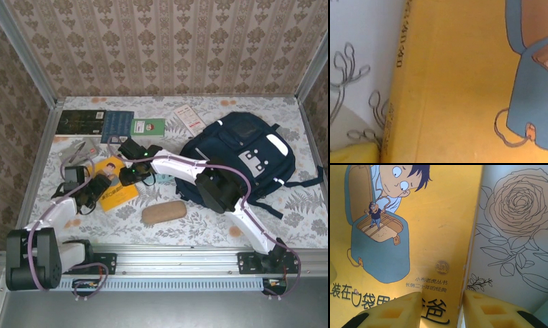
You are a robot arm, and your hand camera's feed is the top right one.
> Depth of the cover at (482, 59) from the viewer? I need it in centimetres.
9.1 cm
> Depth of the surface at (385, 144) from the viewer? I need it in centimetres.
9.6 cm
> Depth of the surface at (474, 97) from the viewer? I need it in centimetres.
9.3 cm
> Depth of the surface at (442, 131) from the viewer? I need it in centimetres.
9.2 cm
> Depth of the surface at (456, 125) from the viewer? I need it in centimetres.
9.3 cm
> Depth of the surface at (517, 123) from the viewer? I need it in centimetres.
10.2 cm
